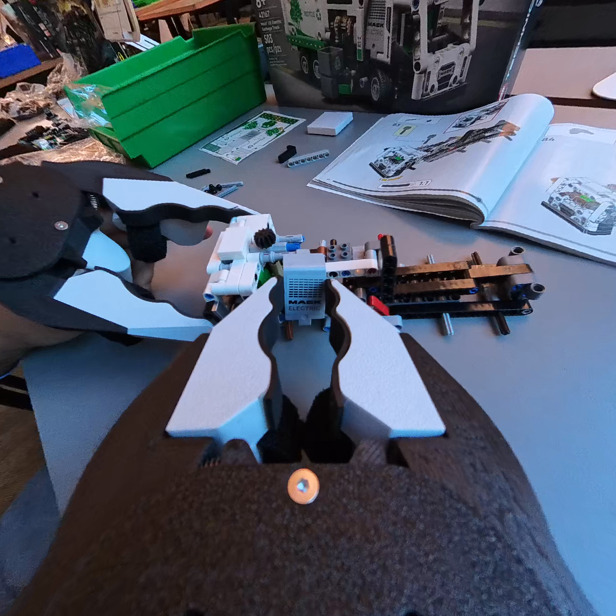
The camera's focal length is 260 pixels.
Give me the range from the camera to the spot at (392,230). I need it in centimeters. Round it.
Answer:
About 24 cm from the camera.
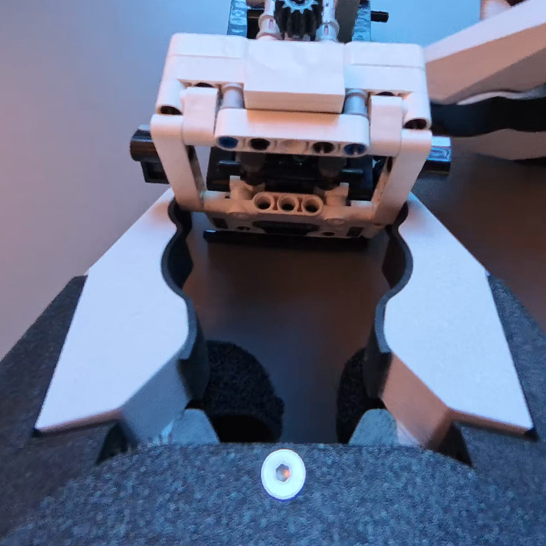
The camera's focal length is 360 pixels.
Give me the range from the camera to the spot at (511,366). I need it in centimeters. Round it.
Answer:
About 7 cm from the camera.
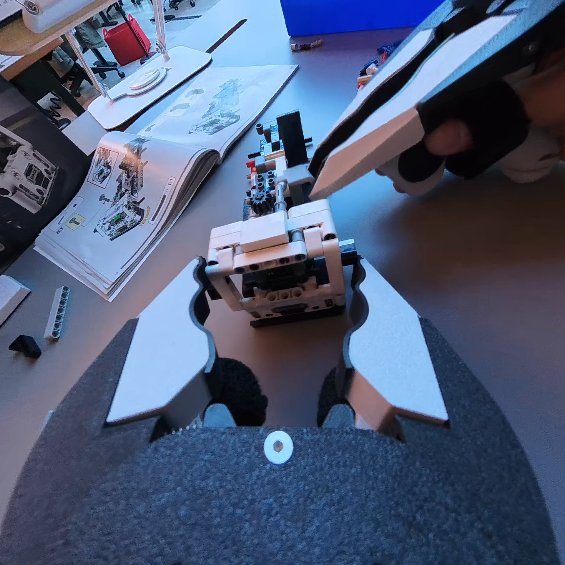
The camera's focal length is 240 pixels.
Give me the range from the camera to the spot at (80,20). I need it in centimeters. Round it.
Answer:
About 29 cm from the camera.
